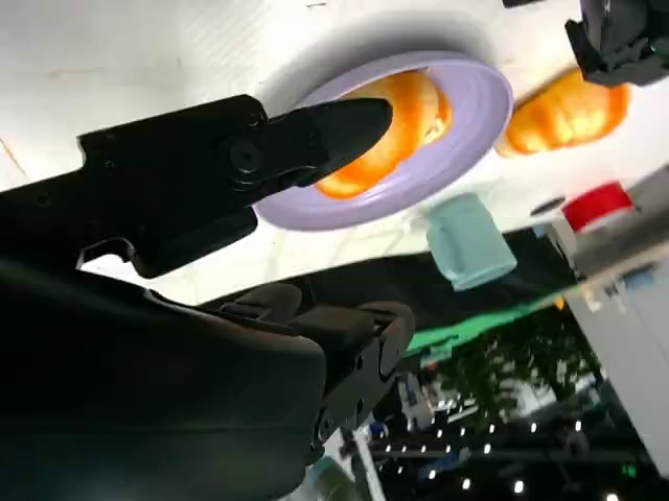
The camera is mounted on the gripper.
Query: Is it the surface at <598, 430> or the orange-and-white striped bread seen at <410, 122> that's farther from the camera?
Result: surface at <598, 430>
Query: Which is the more distant of the lavender plate seen at <460, 132> and the teal mug seen at <470, 242>?
Result: teal mug
Query: Guess how far the surface at <372, 242> is from the lens. I need it in millimetres.
Result: 542
Query: the surface at <421, 447> vs the surface at <478, 292>, which is further away
Result: surface at <421, 447>
Query: what depth is the surface at <523, 162> at
I need it in millimetres.
Result: 459
Query: I'd like the distance from the camera to the surface at <497, 349>. I need it in millimetres.
Result: 4220
Query: Where along the depth axis is the surface at <356, 185>, counting from the camera, in millimetres?
Result: 271
